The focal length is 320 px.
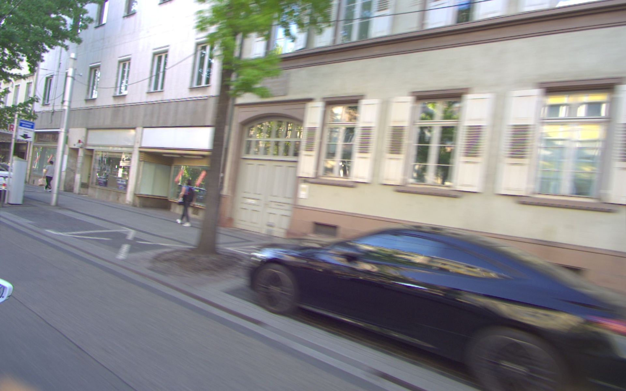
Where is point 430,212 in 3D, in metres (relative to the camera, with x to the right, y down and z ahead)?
(3.01, 0.22, 8.37)

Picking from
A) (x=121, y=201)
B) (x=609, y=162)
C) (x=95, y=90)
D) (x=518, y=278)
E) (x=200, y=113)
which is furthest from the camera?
(x=95, y=90)

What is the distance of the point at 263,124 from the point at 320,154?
4.33 m

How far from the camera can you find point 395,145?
884cm

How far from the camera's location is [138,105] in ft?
52.4

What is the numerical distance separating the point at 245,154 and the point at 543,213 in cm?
963

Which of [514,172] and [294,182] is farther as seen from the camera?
[294,182]

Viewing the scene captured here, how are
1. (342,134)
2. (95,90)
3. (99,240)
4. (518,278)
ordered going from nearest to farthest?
(518,278), (99,240), (342,134), (95,90)

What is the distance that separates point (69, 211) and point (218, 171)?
9.09 metres

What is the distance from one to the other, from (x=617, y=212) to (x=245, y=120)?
1084 cm

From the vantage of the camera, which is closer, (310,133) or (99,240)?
(99,240)

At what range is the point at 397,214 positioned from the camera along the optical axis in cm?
882

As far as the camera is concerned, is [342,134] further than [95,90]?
No

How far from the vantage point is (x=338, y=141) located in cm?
1014

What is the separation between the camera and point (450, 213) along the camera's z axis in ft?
26.6

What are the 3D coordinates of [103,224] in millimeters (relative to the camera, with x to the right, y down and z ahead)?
(-6724, 602, 10234)

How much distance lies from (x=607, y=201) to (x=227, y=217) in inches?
429

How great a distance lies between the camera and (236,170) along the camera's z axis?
12.4m

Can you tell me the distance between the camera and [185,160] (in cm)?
1460

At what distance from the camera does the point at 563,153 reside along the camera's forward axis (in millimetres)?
7572

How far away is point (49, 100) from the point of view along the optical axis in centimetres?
2223

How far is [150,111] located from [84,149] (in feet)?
21.9

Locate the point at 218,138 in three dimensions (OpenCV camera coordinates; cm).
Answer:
(-194, -128, 653)
